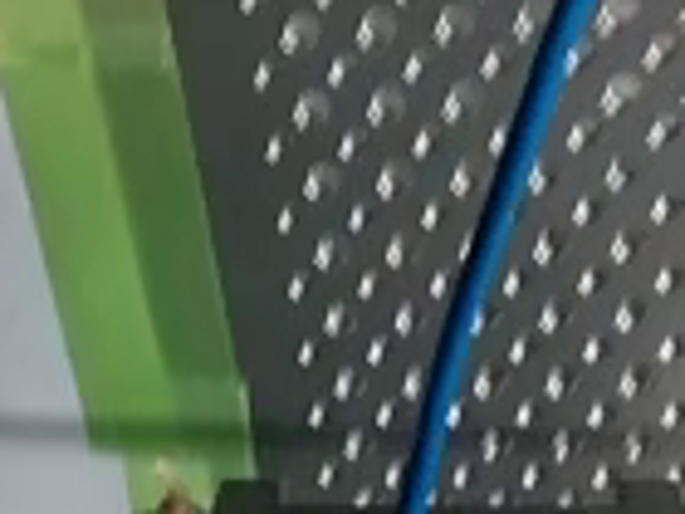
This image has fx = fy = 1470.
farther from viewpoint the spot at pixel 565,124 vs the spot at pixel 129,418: The spot at pixel 129,418.
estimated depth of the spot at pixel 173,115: 39.4 cm.
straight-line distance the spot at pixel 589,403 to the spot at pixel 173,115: 13.5 cm.
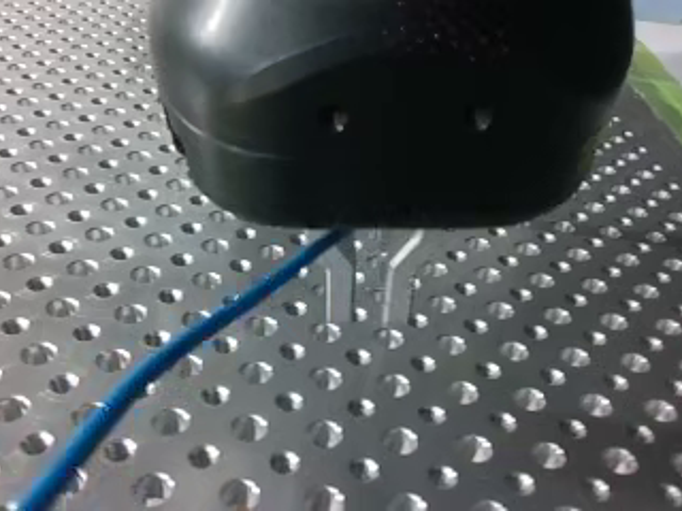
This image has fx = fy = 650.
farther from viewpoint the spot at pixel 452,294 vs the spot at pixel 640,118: The spot at pixel 640,118.
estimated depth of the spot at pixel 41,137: 27.6 cm.
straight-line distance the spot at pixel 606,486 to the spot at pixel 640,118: 29.1 cm.
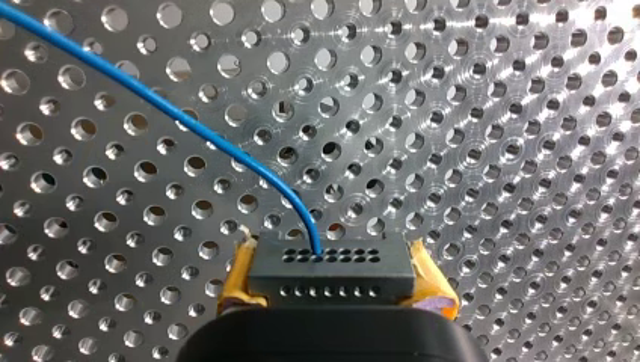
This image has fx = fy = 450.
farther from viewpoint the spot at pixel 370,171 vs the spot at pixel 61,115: The spot at pixel 370,171.
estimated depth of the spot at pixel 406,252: 12.0 cm.
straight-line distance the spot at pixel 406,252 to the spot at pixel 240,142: 10.3 cm.
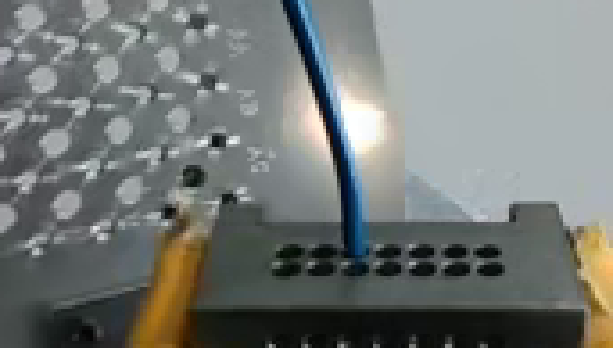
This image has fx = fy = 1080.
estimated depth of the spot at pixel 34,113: 34.3 cm.
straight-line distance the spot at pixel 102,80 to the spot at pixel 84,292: 6.8 cm.
